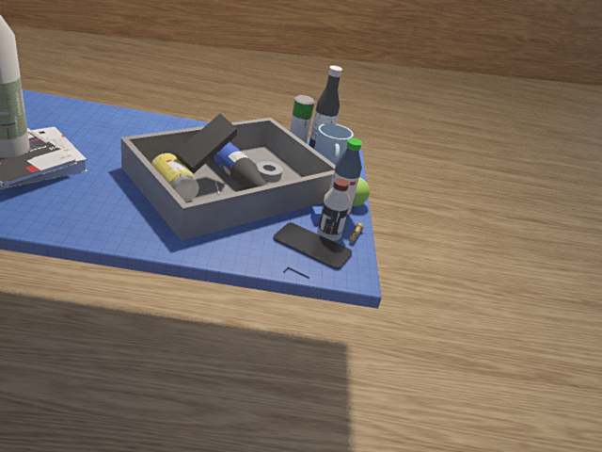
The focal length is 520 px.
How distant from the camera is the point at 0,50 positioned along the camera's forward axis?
943mm

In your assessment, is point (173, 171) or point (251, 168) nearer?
point (173, 171)

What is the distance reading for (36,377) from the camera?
1481 millimetres

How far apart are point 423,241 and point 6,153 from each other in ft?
5.920

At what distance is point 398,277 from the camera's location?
215.2 centimetres

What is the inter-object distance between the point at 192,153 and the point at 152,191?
0.118 meters

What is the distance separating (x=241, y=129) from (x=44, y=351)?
91.0 centimetres

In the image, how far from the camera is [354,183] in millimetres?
1102

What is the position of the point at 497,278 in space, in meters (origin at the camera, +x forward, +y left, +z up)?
(2.267, -0.857, -0.228)

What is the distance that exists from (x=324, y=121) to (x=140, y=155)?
48.7 centimetres

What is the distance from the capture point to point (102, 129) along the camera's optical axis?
1.311 meters

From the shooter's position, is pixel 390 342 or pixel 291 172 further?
pixel 390 342

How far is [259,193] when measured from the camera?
41.55 inches

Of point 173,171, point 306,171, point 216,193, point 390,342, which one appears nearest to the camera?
point 173,171

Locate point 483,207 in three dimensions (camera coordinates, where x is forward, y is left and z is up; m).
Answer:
(2.778, -0.975, 0.098)

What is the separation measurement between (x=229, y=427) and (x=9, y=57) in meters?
1.061

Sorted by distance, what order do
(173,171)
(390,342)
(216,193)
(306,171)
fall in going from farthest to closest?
1. (390,342)
2. (306,171)
3. (216,193)
4. (173,171)

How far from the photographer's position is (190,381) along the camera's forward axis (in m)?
1.557

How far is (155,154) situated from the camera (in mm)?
1198

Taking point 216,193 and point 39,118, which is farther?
point 39,118

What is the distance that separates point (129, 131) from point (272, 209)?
484 mm

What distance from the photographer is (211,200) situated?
99.3cm

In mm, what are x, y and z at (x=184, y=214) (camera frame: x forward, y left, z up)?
(965, 216, 22)
